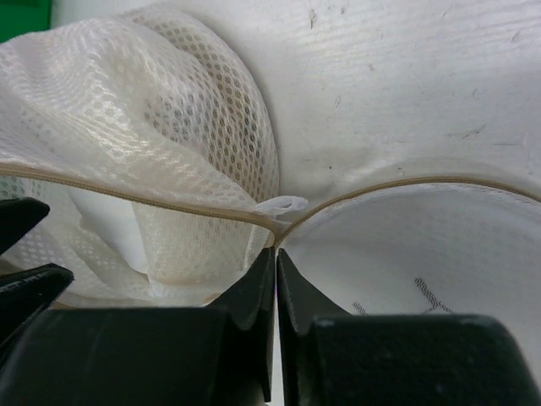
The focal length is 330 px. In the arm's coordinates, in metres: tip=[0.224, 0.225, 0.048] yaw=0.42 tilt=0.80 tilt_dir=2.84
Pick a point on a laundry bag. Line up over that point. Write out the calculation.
Laundry bag: pixel (136, 130)
Going straight down, the gripper lands at: (319, 220)
Gap right in the image ~ -0.038 m
Gap up in the image ~ 0.053 m
Image right, in the arm's axes = (cos(yaw), sin(yaw)) = (cos(0.42), sin(0.42)) = (0.913, 0.408)
Image up, in the arm's axes = (-sin(yaw), cos(yaw)) = (-0.408, 0.913)
Move = gap right * image right + gap up * image up = -0.038 * (0.913, 0.408) + 0.053 * (-0.408, 0.913) = (-0.056, 0.033) m
New position = tip + move = (0.224, 0.225) + (-0.056, 0.033) = (0.168, 0.258) m
Distance to move = sqrt((-0.056)**2 + 0.033**2) = 0.065 m
Lined up already (within 0.02 m)? 0.065 >= 0.02, so no
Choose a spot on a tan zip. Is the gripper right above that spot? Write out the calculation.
Tan zip: pixel (428, 179)
Going straight down, the gripper lands at: (319, 220)
Gap right in the image ~ 0.050 m
Gap up in the image ~ 0.031 m
Image right, in the arm's axes = (cos(yaw), sin(yaw)) = (cos(0.42), sin(0.42)) = (0.913, 0.408)
Image up, in the arm's axes = (-sin(yaw), cos(yaw)) = (-0.408, 0.913)
Move = gap right * image right + gap up * image up = 0.050 * (0.913, 0.408) + 0.031 * (-0.408, 0.913) = (0.033, 0.049) m
New position = tip + move = (0.224, 0.225) + (0.033, 0.049) = (0.257, 0.274) m
Distance to move = sqrt(0.033**2 + 0.049**2) = 0.059 m
Lined up (within 0.02 m)? 0.059 >= 0.02, so no
